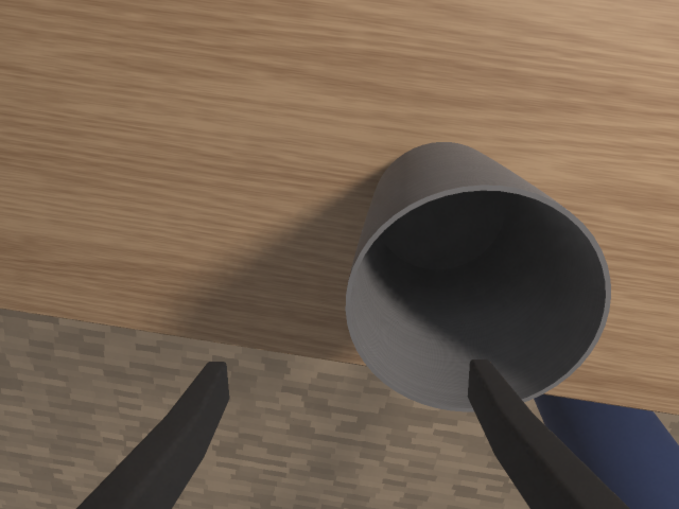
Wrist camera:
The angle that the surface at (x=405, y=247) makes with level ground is 0°.
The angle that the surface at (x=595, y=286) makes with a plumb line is 2°.
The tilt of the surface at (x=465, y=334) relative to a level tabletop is 87°.
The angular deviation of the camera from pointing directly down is 24°.
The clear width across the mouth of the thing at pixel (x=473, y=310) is 2.6 inches.
